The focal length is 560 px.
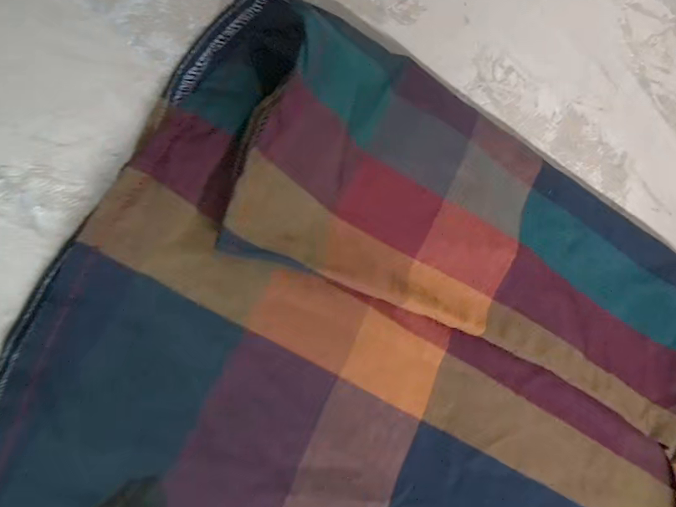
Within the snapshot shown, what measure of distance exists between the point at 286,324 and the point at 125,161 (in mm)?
99

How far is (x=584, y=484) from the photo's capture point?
1.078 ft

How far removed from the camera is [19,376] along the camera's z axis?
0.25 meters

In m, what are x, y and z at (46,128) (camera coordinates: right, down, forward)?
(-0.123, -0.053, 0.265)

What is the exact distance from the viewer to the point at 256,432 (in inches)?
10.91

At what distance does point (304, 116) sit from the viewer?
0.26 meters

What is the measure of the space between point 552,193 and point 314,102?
0.16 metres

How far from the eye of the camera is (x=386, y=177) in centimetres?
29.1

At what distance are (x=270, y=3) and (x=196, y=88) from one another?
0.172 ft

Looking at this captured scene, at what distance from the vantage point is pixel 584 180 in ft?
1.16

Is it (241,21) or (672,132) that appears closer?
(241,21)

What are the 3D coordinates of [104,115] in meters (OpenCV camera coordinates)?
(-0.103, -0.060, 0.272)

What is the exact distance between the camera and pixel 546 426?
1.062ft

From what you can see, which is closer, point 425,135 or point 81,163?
point 81,163

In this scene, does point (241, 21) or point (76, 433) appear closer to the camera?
point (76, 433)

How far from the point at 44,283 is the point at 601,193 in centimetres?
31.8

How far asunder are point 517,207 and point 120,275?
8.08 inches

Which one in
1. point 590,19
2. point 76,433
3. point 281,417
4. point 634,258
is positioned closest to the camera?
point 76,433

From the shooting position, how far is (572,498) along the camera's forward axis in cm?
32.5

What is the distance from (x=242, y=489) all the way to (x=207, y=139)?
0.15m

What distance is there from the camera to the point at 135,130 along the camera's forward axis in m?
0.28

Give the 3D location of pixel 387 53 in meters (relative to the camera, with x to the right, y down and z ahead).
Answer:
(0.027, -0.100, 0.288)

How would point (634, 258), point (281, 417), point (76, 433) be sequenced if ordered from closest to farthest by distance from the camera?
point (76, 433) < point (281, 417) < point (634, 258)
